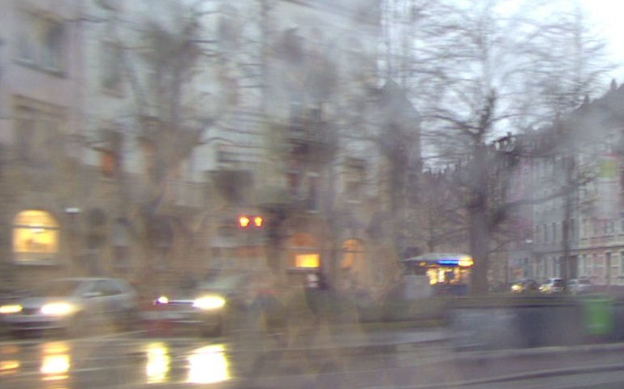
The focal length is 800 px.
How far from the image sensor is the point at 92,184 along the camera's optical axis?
3434 centimetres

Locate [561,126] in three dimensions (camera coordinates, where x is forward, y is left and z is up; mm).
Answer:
(28393, -9081, 2430)

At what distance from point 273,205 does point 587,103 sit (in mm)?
20104

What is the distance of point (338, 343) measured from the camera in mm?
21168

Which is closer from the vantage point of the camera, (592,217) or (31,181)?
(592,217)

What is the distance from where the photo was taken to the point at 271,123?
10.3 meters

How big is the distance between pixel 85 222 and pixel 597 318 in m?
32.2

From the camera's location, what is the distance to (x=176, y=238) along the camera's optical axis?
3819 centimetres

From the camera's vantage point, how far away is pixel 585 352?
10.6 ft

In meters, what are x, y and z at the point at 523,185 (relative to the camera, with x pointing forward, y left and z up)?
(35.22, -9.57, 0.40)

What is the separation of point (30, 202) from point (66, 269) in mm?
2756

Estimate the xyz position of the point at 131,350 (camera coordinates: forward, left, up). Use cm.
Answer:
(995, 213, -182)

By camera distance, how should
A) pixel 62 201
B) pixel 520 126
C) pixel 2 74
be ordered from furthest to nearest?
1. pixel 62 201
2. pixel 2 74
3. pixel 520 126

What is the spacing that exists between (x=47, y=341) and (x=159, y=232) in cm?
1749

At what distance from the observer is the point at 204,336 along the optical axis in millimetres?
9982

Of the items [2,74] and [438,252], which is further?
[438,252]

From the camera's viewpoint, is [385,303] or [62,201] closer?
[385,303]

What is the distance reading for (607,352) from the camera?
3217mm

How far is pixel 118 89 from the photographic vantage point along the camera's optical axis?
36.0m

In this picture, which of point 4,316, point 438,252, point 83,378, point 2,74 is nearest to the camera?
point 83,378

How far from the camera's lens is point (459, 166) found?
25.5m

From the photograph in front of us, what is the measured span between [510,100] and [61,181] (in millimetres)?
17655

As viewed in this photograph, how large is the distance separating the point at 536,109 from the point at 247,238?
2208 cm
